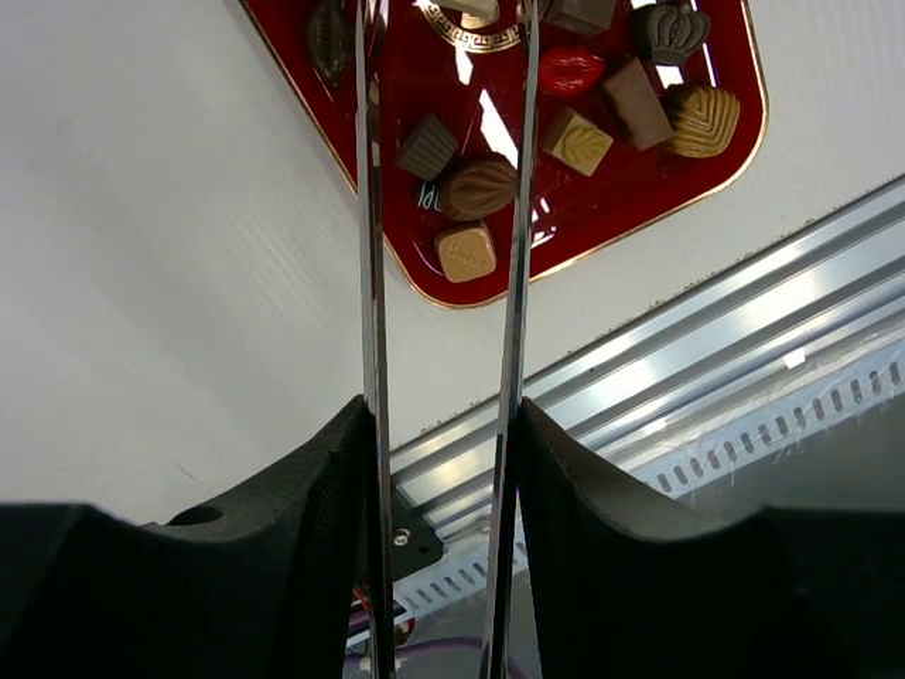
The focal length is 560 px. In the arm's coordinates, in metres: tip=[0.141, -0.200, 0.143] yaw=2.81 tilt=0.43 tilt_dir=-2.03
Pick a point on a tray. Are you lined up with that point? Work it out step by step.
Tray: at (450, 71)
Where the gripper would land: (428, 271)
Gap right in the picture ~ 0.011 m
Gap up in the picture ~ 0.083 m
Picture right, in the arm's axes = (cos(yaw), sin(yaw)) = (cos(2.81), sin(2.81)) = (-0.946, 0.326)
Picture up, in the arm's axes = (-sin(yaw), cos(yaw)) = (-0.326, -0.946)
Move = gap right * picture right + gap up * picture up = 0.011 * (-0.946, 0.326) + 0.083 * (-0.326, -0.946) = (-0.037, -0.075) m
Goal = tip + move = (0.141, -0.200) + (-0.037, -0.075) = (0.104, -0.275) m
Length of the move = sqrt((-0.037)**2 + (-0.075)**2) = 0.084 m
Lined up (within 0.02 m)? 0.084 >= 0.02, so no
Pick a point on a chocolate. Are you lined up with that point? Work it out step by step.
Chocolate: at (629, 92)
Where the gripper would land: (428, 271)
Gap right in the picture ~ 0.080 m
Gap up in the picture ~ 0.076 m
Picture right, in the arm's axes = (cos(yaw), sin(yaw)) = (cos(2.81), sin(2.81)) = (-0.946, 0.326)
Picture up, in the arm's axes = (-sin(yaw), cos(yaw)) = (-0.326, -0.946)
Move = gap right * picture right + gap up * picture up = 0.080 * (-0.946, 0.326) + 0.076 * (-0.326, -0.946) = (-0.100, -0.046) m
Goal = tip + move = (0.141, -0.200) + (-0.100, -0.046) = (0.041, -0.246) m
Length of the move = sqrt((-0.100)**2 + (-0.046)**2) = 0.110 m
Lined up (within 0.02 m)? 0.110 >= 0.02, so no
